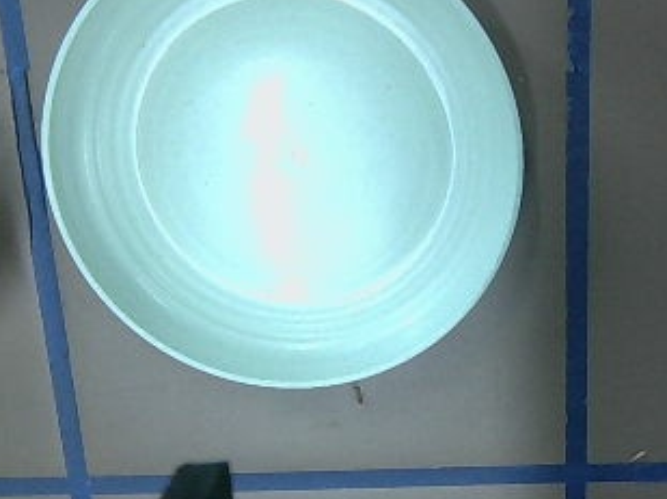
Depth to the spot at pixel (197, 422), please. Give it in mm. 486 mm
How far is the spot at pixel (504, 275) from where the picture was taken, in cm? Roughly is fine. 44 cm
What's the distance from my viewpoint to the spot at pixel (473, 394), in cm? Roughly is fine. 46 cm
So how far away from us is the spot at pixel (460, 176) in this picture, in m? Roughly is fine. 0.42 m
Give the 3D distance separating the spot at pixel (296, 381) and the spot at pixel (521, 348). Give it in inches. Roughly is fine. 4 in
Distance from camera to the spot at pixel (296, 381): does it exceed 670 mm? no
